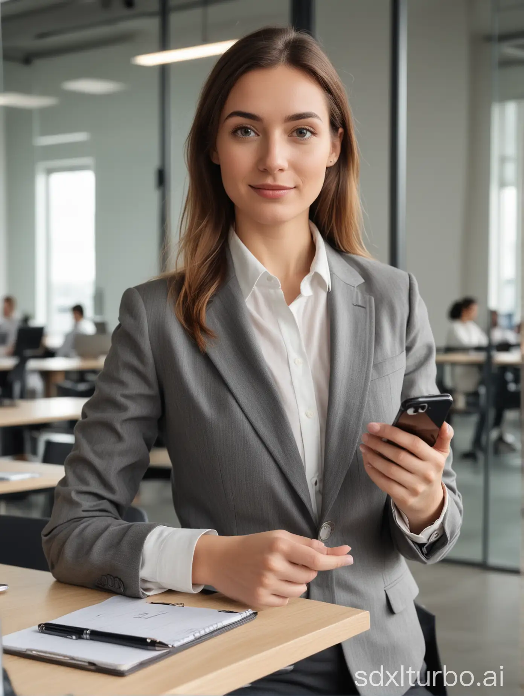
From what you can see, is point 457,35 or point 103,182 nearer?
point 457,35

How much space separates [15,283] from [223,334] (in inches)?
297

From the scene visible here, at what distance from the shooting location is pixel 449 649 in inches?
149

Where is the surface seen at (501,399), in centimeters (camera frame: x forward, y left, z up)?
(501, -134, -29)

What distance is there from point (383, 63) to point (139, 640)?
431cm

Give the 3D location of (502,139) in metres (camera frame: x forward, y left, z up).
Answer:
(4.81, -1.29, 1.12)

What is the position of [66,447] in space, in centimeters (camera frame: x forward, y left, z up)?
(304, 67, -34)

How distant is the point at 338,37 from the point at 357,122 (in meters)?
3.20

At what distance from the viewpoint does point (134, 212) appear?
22.3 feet

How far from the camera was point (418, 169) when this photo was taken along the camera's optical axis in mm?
4953

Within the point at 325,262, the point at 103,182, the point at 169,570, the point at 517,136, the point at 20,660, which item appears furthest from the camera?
the point at 103,182

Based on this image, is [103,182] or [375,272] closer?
[375,272]

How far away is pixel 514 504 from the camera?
4988 millimetres

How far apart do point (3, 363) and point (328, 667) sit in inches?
269

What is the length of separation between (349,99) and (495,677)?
2.61 m

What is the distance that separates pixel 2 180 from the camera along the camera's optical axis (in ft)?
28.2

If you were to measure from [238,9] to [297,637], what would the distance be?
5.15 metres

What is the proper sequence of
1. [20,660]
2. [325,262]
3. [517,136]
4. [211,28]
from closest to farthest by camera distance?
[20,660]
[325,262]
[517,136]
[211,28]

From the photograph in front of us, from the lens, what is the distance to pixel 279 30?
1608 millimetres

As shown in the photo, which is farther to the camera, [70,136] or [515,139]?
[70,136]

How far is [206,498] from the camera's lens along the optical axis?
1.54 m

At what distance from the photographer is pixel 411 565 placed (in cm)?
508

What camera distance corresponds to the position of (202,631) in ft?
3.76
